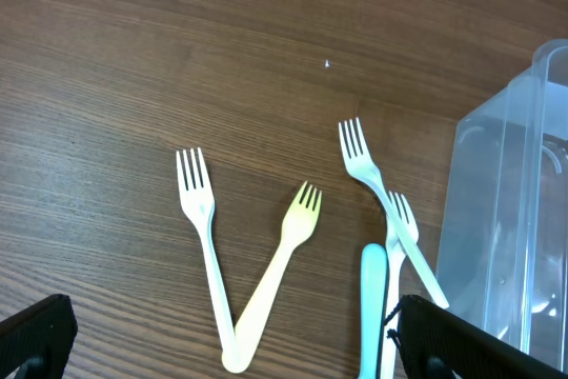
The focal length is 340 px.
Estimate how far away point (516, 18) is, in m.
0.37
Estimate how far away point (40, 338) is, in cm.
8.0
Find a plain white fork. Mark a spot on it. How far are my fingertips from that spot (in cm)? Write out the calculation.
Where the fingertips would meet: at (234, 311), depth ≈ 9.5 cm
Plain white fork: at (197, 196), depth ≈ 27.5 cm
Forward = object depth - fingertip depth = 27.5 - 9.5 = 18.0 cm
Right of the fingertips ≈ -3.2 cm
Down from the fingertips ≈ -2.9 cm
Straight-line distance = √(forward² + right² + down²) = √(18.0² + (-3.2)² + (-2.9)²) = 18.5 cm
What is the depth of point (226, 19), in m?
0.32
